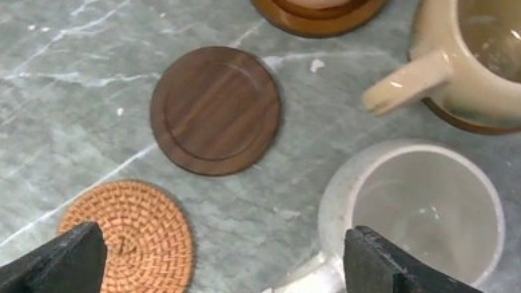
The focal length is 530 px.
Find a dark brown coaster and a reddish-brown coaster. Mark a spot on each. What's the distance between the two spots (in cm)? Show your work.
Dark brown coaster: pixel (215, 110), depth ≈ 35.9 cm
Reddish-brown coaster: pixel (327, 15), depth ≈ 35.1 cm
Offset in the image plane ≈ 9.8 cm
Depth offset = 35.9 - 35.1 = 0.8 cm
Total distance = √(offset in the image plane² + depth offset²) = √(9.8² + 0.8²) = 9.8 cm
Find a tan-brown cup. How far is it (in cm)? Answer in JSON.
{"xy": [516, 20], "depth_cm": 32.2}
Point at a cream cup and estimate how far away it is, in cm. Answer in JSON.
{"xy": [414, 216], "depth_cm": 34.1}
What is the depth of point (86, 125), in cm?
37.2
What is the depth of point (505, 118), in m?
0.283
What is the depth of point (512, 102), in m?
0.265
